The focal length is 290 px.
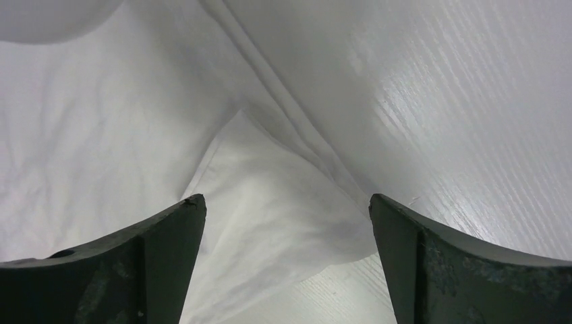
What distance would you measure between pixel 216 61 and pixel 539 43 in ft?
0.58

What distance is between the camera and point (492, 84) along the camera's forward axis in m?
0.17

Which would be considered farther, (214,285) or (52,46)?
(214,285)

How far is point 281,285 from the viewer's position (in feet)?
0.88

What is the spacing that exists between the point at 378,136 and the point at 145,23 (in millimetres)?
155

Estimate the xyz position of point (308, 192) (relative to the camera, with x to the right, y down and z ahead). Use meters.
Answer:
(0.014, 0.019, 0.214)

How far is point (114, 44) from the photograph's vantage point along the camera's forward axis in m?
0.17

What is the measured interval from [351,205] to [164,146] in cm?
14.2

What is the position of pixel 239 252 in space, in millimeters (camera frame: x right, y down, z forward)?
(-43, 75, 252)

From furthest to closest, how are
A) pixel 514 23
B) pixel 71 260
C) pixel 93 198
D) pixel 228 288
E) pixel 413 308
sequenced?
pixel 228 288
pixel 93 198
pixel 514 23
pixel 413 308
pixel 71 260

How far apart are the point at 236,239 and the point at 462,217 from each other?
0.18 metres

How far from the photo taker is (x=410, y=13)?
0.15 meters

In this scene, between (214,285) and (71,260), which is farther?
(214,285)

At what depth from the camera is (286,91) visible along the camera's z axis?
17.9 centimetres

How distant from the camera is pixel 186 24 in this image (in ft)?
0.54

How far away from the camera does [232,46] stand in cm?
16.9

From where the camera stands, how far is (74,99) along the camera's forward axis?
0.19 metres

